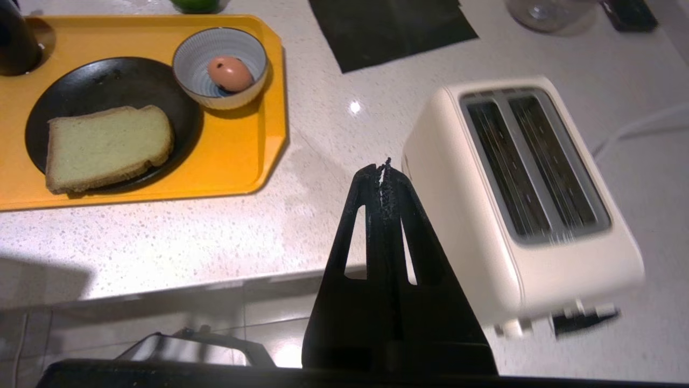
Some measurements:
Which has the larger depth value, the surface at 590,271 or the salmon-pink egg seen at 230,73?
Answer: salmon-pink egg seen at 230,73
